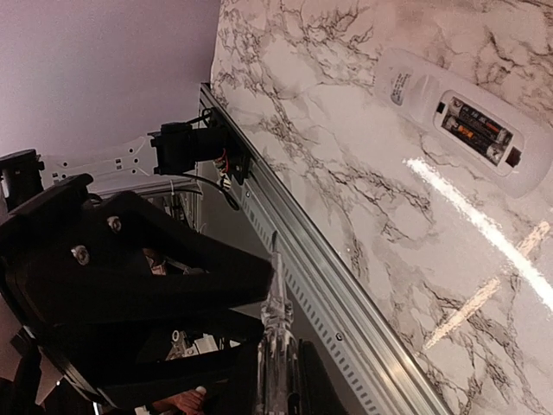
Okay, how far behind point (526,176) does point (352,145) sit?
Compared with point (526,176), point (352,145) is farther from the lens by 5.8 inches.
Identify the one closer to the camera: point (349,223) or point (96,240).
Between point (349,223) and point (96,240), the one that comes first in depth is point (96,240).
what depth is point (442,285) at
Measured from the camera, point (442,285) is 7.8 inches away.
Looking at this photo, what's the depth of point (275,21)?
In camera coordinates, point (275,21) has a depth of 13.4 inches.
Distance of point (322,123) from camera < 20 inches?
Yes
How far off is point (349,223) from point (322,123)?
Measured point to point, point (322,123) and point (349,223) are 4.2 inches apart.
